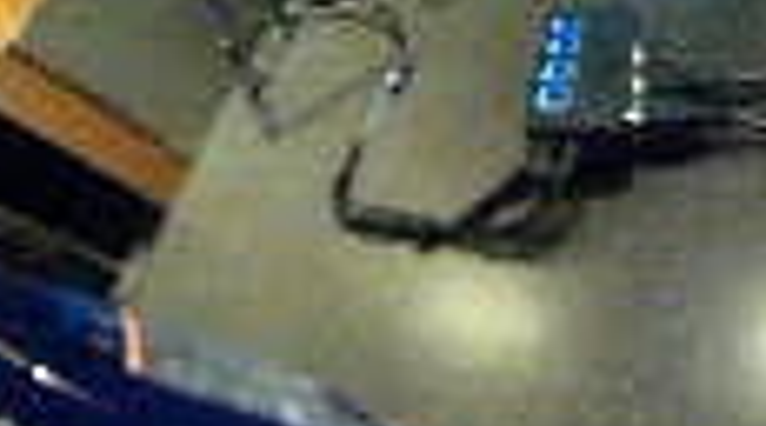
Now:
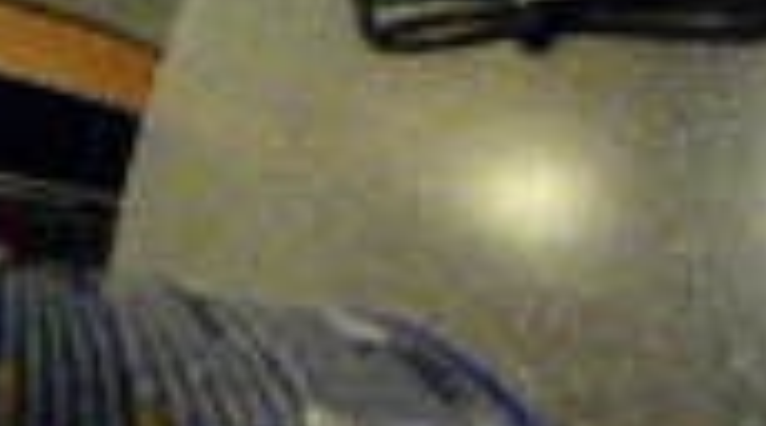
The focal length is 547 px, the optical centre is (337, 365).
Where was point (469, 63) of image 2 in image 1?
[387, 250]
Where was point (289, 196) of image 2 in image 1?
[269, 305]
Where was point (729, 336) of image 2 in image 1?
[475, 405]
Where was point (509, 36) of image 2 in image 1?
[411, 237]
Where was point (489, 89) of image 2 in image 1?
[394, 267]
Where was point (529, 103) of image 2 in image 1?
[412, 279]
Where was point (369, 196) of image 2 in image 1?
[318, 316]
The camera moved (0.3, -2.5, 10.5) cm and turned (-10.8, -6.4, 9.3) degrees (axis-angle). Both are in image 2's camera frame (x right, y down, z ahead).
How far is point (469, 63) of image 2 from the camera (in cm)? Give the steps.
In image 1: (387, 250)
Lens distortion: too large to triangulate
Depth by eye ≈ 12.4 cm
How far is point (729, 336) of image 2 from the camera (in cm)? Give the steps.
In image 1: (475, 405)
Lens distortion: too large to triangulate
Depth by eye ≈ 7.5 cm
